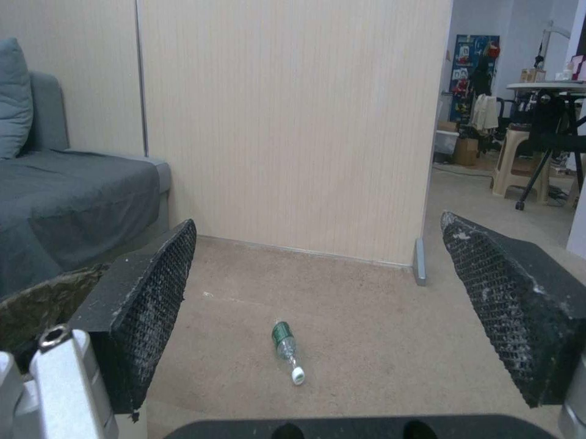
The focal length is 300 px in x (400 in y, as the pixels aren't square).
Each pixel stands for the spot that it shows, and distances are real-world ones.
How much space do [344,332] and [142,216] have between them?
33.19 inches

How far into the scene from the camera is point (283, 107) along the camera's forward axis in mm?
1175

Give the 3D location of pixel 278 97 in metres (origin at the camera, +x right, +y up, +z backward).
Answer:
(-0.062, 0.365, -1.169)

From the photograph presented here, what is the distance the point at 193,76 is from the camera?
122.1 cm

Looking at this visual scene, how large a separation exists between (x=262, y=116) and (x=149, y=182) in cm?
50.2

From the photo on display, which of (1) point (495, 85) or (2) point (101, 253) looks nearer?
(2) point (101, 253)

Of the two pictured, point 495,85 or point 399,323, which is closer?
point 399,323

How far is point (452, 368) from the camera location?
2.588ft

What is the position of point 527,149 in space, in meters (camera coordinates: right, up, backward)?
(1.678, 0.386, -2.116)

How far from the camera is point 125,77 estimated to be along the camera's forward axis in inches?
50.42

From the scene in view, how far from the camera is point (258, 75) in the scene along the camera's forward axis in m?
1.17

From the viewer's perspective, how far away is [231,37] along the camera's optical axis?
3.773ft

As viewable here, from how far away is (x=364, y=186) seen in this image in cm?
118.5

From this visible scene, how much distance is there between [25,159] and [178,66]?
63.9 centimetres

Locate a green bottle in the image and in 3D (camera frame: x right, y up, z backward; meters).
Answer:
(287, 351), at (-0.018, -0.248, -0.748)

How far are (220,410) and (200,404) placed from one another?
46mm

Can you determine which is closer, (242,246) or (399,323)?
(399,323)

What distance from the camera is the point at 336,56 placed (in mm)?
1087
